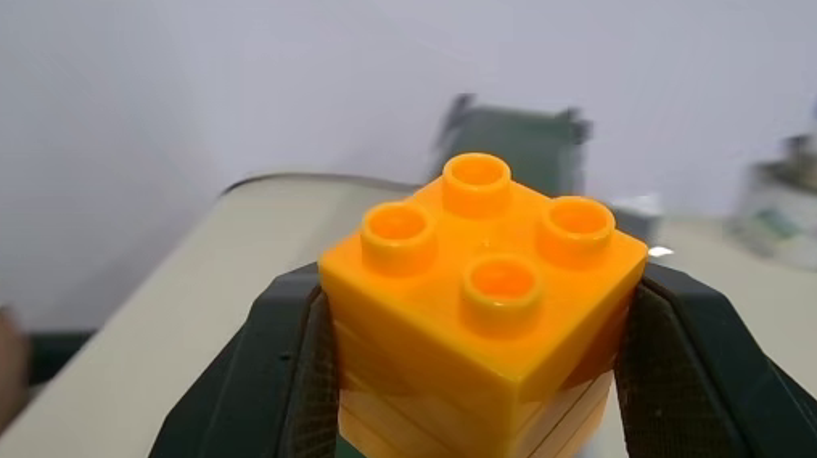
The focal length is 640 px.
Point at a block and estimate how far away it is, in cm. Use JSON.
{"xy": [480, 293], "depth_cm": 7.4}
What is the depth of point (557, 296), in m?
0.080
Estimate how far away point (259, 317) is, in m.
0.078
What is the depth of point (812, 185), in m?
0.468
